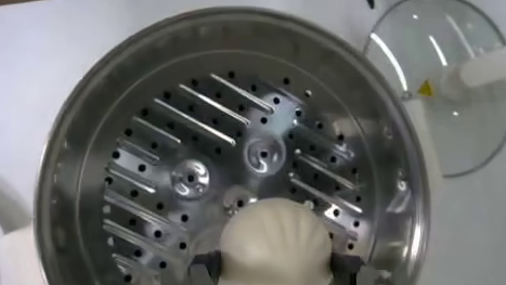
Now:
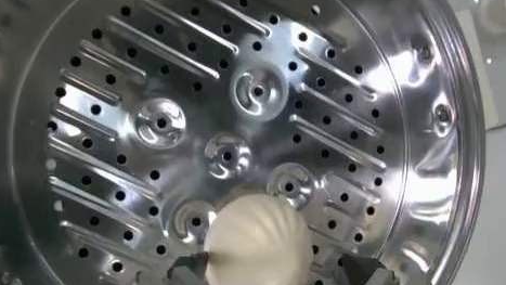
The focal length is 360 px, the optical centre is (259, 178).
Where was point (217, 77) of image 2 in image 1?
[233, 143]
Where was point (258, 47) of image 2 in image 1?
[264, 121]
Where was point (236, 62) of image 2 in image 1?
[248, 132]
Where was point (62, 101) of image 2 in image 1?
[117, 161]
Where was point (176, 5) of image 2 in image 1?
[204, 91]
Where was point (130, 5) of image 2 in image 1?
[170, 91]
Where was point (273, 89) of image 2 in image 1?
[275, 152]
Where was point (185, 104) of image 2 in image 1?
[209, 164]
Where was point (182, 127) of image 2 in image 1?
[206, 181]
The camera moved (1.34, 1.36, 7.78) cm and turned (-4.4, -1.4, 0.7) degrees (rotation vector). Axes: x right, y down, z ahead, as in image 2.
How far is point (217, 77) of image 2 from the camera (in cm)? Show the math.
Same point in image 1: (233, 143)
Lens distortion: small
Corrected for the turn = (233, 143) rotated by (4.4, 1.4, -0.7) degrees = (241, 115)
Disparity in y = 115 - 77 = 38 px
Pixels from centre = 115 - 178 = -63 px
Depth = (focal length × move down - pixels from centre × move ahead) / disparity = (360 × 1.36 - (-63) × 7.78) / 38 = (489.6 - (-490.14)) / 38 = 979.74 / 38 = 25.8 cm
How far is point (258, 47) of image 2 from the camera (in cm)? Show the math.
Same point in image 1: (264, 121)
Lens distortion: small
Corrected for the turn = (264, 121) rotated by (4.4, 1.4, -0.7) degrees = (272, 92)
Disparity in y = 92 - 47 = 45 px
Pixels from centre = 92 - 178 = -86 px
Depth = (focal length × move down - pixels from centre × move ahead) / disparity = (360 × 1.36 - (-86) × 7.78) / 45 = (489.6 - (-669.08)) / 45 = 1158.68 / 45 = 25.7 cm
